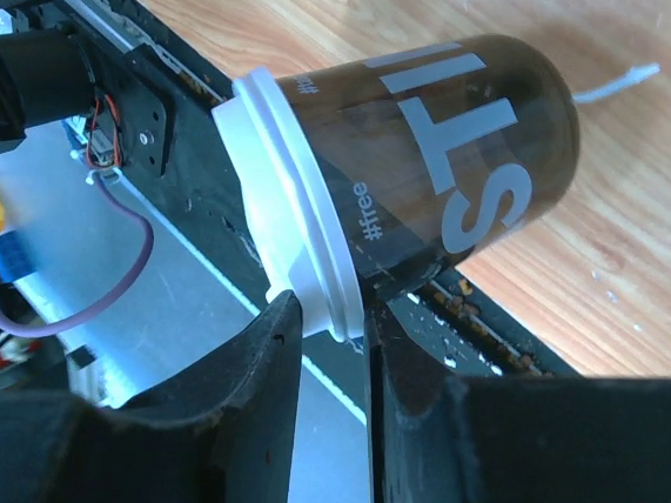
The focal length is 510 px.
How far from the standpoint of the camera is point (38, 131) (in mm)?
509

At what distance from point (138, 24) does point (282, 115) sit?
0.942 feet

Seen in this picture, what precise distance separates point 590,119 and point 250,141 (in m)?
0.132

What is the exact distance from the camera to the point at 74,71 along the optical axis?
35.8 cm

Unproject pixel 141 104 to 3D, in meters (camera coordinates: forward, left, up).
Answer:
(0.356, 0.136, 0.104)

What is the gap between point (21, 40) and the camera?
0.340 meters

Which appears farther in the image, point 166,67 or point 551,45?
point 166,67

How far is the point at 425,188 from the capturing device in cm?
13.5

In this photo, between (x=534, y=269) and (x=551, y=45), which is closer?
(x=551, y=45)

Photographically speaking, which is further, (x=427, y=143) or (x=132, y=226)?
(x=132, y=226)

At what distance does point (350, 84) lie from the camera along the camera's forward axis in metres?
0.138

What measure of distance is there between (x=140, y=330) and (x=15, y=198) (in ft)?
0.831

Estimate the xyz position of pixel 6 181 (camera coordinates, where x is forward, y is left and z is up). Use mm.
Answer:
(640, 411, 88)

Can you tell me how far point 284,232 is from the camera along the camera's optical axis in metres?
0.129

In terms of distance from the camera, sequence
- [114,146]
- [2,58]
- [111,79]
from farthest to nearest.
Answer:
[114,146]
[111,79]
[2,58]

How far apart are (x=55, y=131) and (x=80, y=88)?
143 mm

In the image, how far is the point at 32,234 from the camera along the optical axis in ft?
2.166

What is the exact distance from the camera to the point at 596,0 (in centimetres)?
16.6

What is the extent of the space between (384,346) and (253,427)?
0.031 metres

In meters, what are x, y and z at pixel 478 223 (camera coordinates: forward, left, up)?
(0.150, -0.043, 0.008)

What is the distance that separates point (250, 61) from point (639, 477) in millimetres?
287

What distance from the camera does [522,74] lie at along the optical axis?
16.2cm

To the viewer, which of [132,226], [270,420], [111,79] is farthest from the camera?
[132,226]
